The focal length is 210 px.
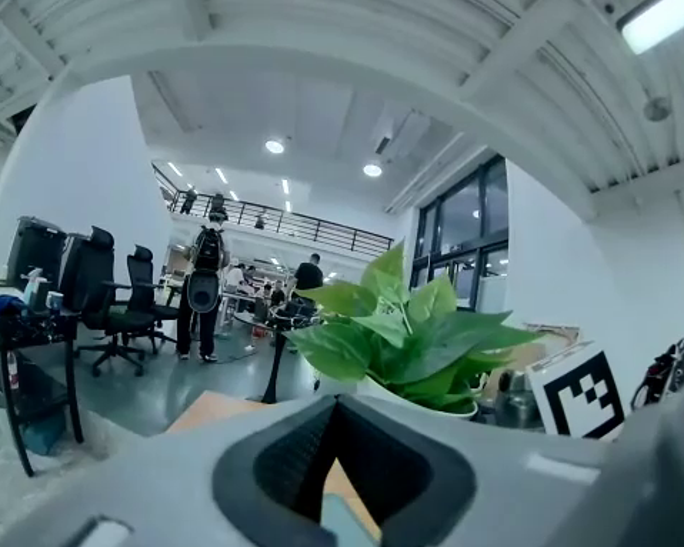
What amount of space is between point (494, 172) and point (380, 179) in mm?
3356

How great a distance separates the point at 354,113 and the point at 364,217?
3.251m

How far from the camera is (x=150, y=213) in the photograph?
3.148 metres

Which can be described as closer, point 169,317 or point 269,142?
point 169,317

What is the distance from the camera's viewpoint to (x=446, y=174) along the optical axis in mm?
4867

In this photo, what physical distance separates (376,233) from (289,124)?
420.1 cm

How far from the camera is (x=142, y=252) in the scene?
6.530 feet

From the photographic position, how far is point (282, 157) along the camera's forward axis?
20.451ft

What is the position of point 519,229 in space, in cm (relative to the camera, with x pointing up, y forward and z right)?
(69.8, 265.8, 259.6)

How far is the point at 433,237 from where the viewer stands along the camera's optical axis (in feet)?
18.164

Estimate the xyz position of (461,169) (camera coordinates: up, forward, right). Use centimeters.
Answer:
(247.0, 446.2, 277.7)

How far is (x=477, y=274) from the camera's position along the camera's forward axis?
3.703 meters

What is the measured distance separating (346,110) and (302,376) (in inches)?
225.99

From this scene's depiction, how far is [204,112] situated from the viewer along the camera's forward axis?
15.553 ft

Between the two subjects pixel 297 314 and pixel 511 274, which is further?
pixel 511 274

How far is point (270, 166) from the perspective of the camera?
6.557m

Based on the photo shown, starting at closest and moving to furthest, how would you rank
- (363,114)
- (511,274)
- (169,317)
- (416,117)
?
(169,317)
(511,274)
(416,117)
(363,114)
